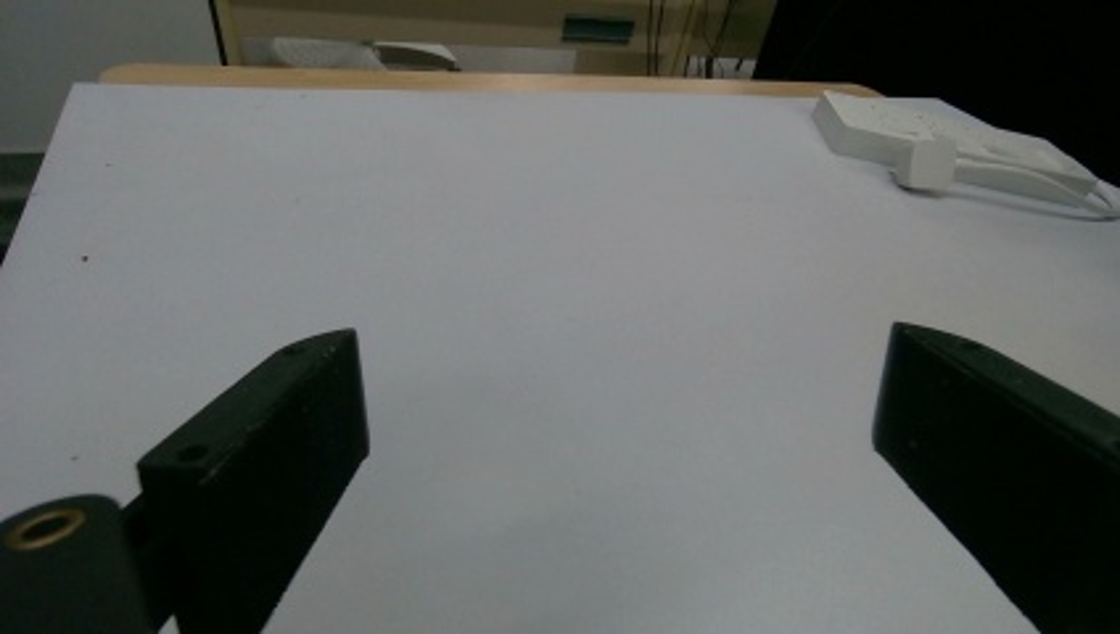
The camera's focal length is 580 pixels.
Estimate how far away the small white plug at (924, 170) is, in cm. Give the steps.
Physical size ≈ 3.7 cm
Opposite edges: (924, 141), (924, 191)
Size in the image = 191 - 141 = 50 px
Depth = focal length · physical size / size in the image = 580 · 3.7 / 50 = 42.9 cm
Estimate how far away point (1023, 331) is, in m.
0.311
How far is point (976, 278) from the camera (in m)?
0.349
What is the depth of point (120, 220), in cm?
25.5
